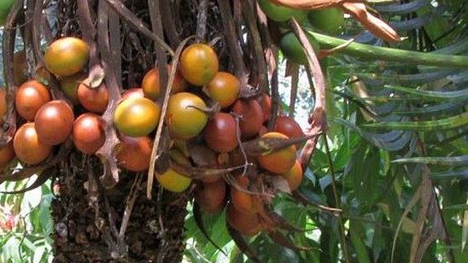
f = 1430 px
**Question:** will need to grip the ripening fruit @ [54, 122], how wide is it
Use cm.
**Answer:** 4 cm

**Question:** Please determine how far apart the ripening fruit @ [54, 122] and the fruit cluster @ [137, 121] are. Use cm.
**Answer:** 9 cm

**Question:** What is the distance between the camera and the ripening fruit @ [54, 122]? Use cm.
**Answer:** 140 cm

